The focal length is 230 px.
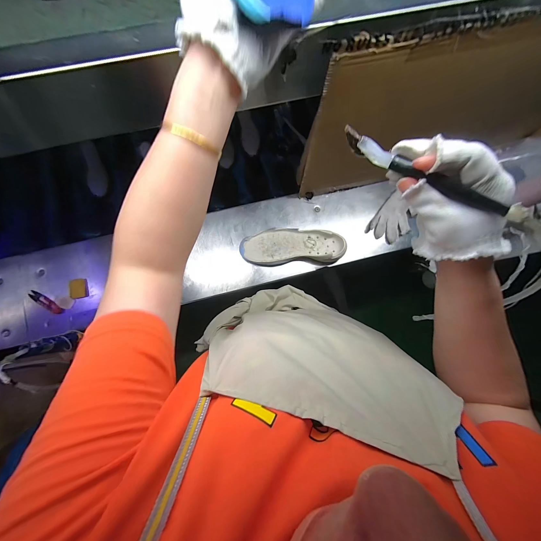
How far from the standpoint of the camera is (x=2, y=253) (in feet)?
2.39

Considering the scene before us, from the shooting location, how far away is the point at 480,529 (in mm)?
139

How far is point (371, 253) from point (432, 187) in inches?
20.04

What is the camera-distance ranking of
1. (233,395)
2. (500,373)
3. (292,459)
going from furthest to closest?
(500,373) > (233,395) > (292,459)

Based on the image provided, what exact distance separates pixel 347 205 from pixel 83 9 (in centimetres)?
62.6

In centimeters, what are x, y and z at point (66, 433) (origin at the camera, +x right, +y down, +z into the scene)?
(-11.9, 9.5, 13.5)

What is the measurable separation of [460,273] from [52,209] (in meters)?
1.07

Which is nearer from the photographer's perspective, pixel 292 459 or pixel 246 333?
pixel 292 459

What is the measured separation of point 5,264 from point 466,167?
94.9 cm

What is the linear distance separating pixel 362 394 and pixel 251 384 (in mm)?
95

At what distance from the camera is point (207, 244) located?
654mm

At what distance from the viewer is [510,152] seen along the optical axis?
67.2 centimetres

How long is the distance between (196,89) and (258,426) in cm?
28.1

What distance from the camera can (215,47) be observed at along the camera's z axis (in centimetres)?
19.0

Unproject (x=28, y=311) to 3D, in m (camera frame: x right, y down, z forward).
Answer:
(-0.643, 0.109, 0.615)

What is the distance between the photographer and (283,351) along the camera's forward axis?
0.741 ft

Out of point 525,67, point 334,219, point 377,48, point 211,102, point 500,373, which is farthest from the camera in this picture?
point 334,219

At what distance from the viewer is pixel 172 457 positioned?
145 mm

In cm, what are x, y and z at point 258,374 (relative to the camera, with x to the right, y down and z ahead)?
(-1.0, 8.9, 19.8)

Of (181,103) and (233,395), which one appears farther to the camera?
(181,103)

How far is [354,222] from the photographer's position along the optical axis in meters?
0.69

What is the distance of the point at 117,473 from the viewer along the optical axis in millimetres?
125

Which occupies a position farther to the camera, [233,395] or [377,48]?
[377,48]
